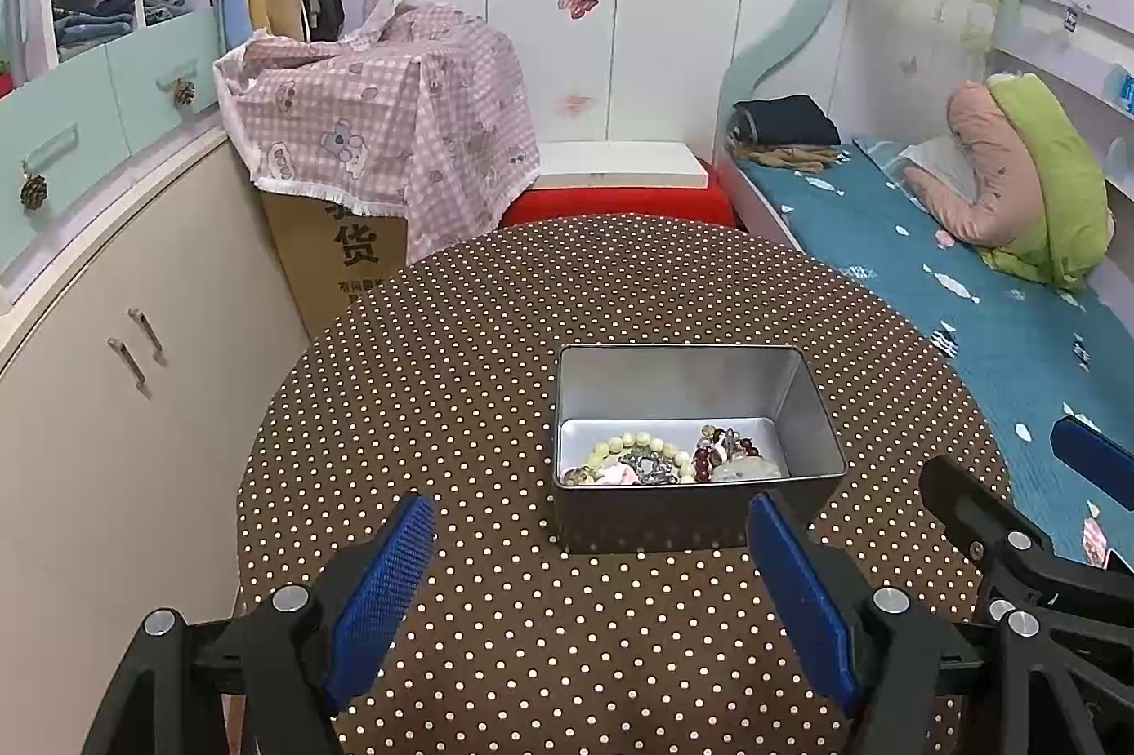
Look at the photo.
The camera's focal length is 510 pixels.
The distance from the camera to the pink checked cloth comes out to 0.805 metres.
The width across the metal tin works out to 0.116 metres.
The metal tin appears at a camera distance of 0.312 metres.
